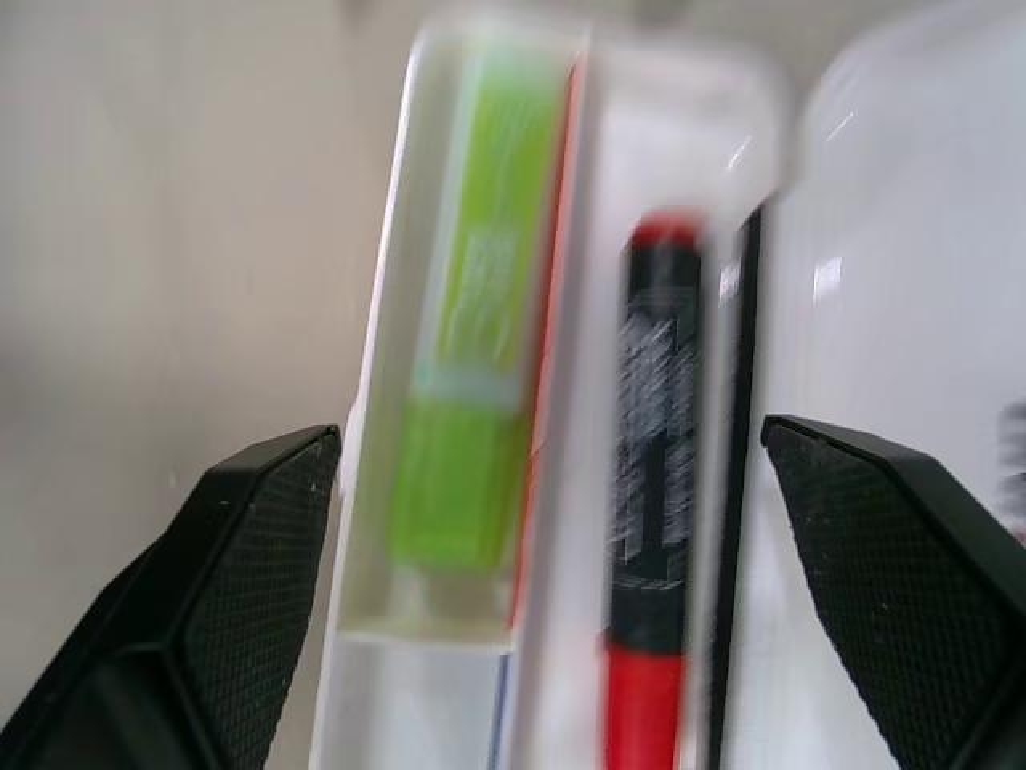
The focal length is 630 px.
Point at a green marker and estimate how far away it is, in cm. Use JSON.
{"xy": [457, 496], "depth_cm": 13.8}
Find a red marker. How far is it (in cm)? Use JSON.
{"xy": [661, 356], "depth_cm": 14.0}
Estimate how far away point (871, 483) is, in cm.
7.5
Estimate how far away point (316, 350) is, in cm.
15.2
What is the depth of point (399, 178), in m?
0.151
